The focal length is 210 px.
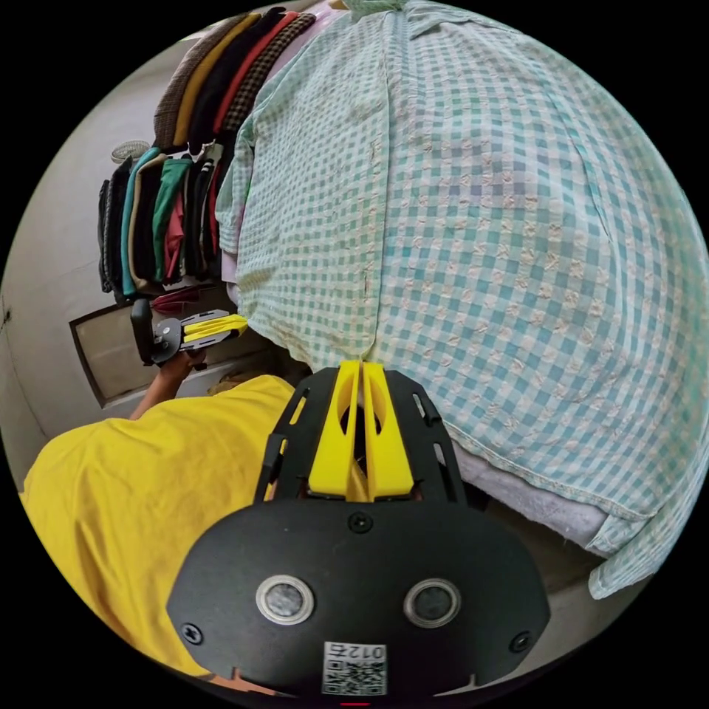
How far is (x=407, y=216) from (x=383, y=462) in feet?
0.473

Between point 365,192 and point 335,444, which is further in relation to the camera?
point 365,192

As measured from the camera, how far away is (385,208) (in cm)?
12.7

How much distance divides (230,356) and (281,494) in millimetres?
2370

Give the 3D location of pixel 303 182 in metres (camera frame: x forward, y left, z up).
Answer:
(0.180, 0.058, 0.206)

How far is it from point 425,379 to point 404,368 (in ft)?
0.056

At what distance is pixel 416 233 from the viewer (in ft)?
0.385

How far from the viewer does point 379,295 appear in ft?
0.495

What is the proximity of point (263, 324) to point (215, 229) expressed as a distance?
448 millimetres

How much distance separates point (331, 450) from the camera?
0.070 meters

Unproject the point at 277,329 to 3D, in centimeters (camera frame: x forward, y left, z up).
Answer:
(29.6, 11.6, 5.0)

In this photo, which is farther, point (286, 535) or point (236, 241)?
point (236, 241)

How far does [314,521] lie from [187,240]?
74.0cm

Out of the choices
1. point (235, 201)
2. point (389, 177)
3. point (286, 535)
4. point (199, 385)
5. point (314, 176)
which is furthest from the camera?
point (199, 385)

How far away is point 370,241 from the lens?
0.471 ft

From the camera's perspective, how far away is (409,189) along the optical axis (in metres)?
0.109

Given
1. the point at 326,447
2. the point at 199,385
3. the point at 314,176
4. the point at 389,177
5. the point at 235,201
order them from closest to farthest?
the point at 326,447
the point at 389,177
the point at 314,176
the point at 235,201
the point at 199,385

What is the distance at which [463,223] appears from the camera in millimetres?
95

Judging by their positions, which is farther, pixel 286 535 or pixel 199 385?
pixel 199 385

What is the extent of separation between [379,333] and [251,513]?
0.461ft

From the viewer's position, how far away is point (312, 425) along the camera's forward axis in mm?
78

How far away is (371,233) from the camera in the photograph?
0.463 feet

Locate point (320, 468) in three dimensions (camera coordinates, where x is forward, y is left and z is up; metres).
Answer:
(0.064, 0.012, -0.035)
